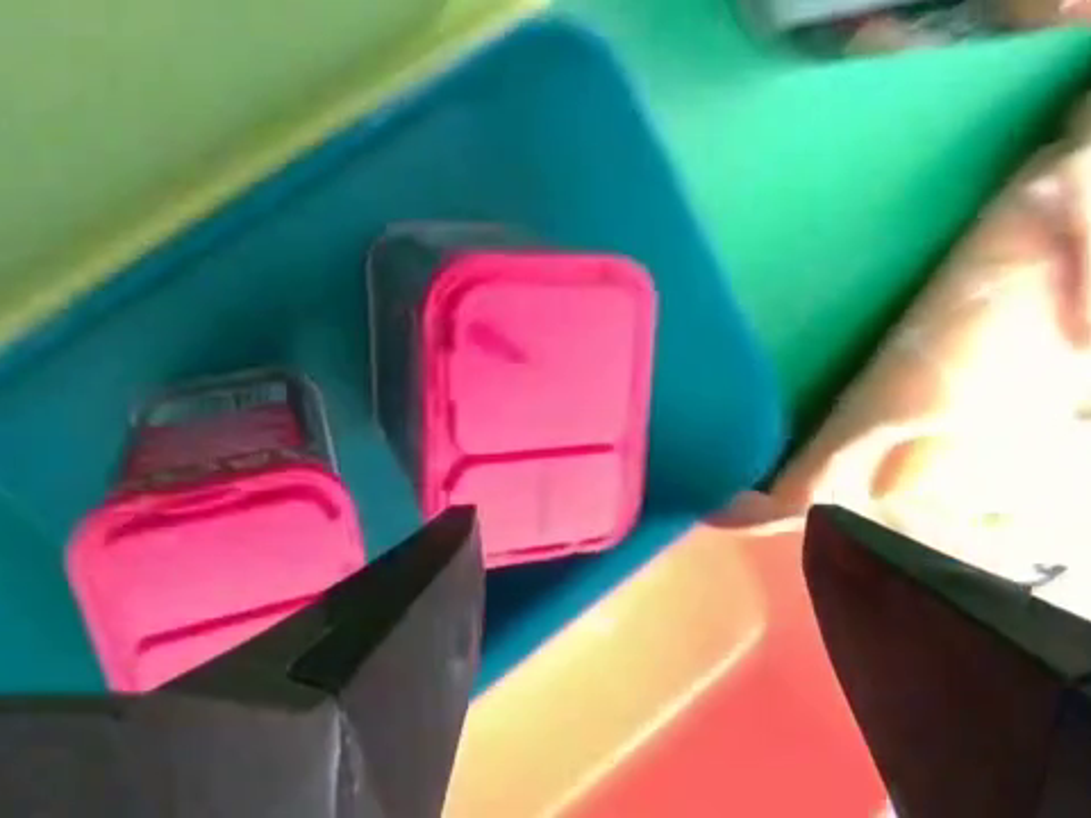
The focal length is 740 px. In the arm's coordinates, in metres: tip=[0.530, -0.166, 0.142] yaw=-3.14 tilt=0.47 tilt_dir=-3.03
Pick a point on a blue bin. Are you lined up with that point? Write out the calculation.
Blue bin: at (601, 137)
Going straight down, the gripper lands at: (525, 434)
Error right in the picture ≈ 0.033 m
Error up in the picture ≈ 0.061 m
Picture right, in the arm's axes = (cos(yaw), sin(yaw)) = (cos(-3.14), sin(-3.14)) = (-1.000, -0.002)
Picture up, in the arm's axes = (-sin(yaw), cos(yaw)) = (0.002, -1.000)
Move = error right · picture right + error up · picture up = 0.033 · (-1.000, -0.002) + 0.061 · (0.002, -1.000) = (-0.033, -0.061) m
New position = tip + move = (0.530, -0.166) + (-0.033, -0.061) = (0.497, -0.227) m
Length of the move = √((-0.033)² + (-0.061)²) = 0.069 m
Lined up (within 0.02 m)? 0.069 ≥ 0.02, so no
